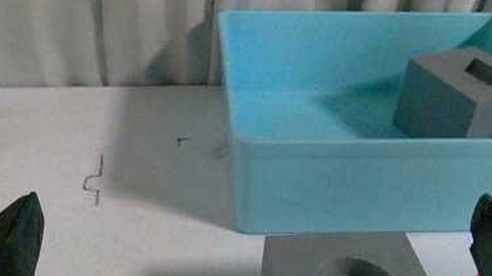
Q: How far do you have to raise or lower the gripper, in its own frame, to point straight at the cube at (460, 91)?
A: down: 17.0 cm
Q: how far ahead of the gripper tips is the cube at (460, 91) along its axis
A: 33.3 cm
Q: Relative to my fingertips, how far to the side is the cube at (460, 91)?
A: right: 23.0 cm
